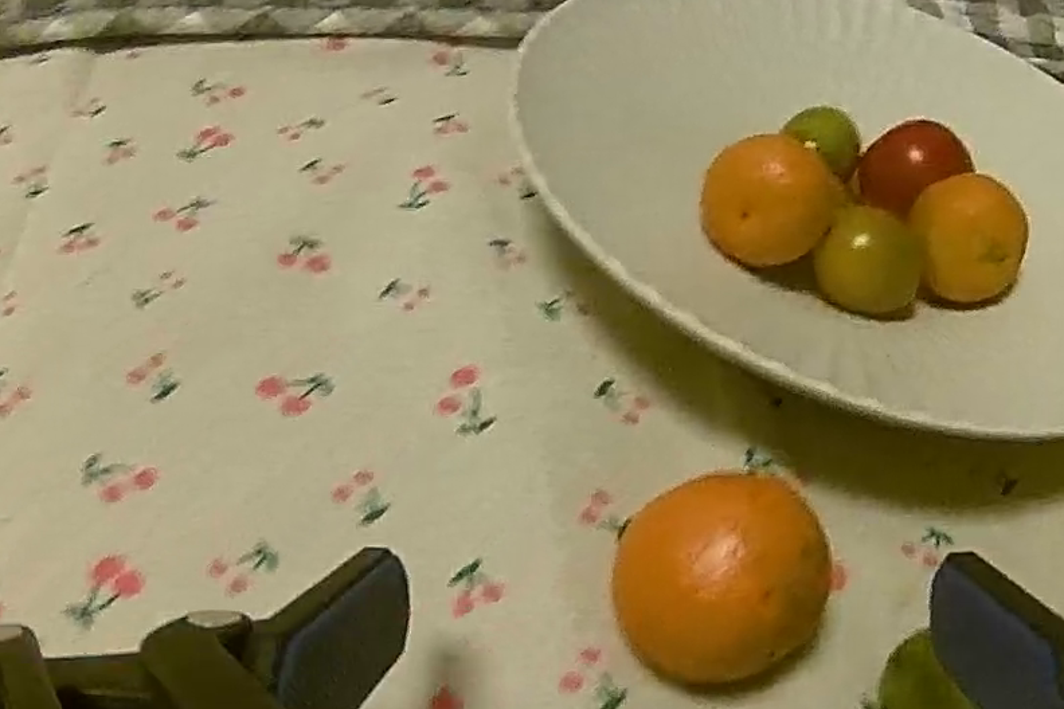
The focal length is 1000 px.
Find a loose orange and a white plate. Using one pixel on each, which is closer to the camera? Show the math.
Loose orange: pixel (724, 578), depth ~ 16.9 cm
White plate: pixel (630, 59), depth ~ 29.6 cm
Comparison: 16.9 < 29.6
Closer: loose orange
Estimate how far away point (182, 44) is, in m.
0.303
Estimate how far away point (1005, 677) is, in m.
0.113
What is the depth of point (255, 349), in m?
0.225
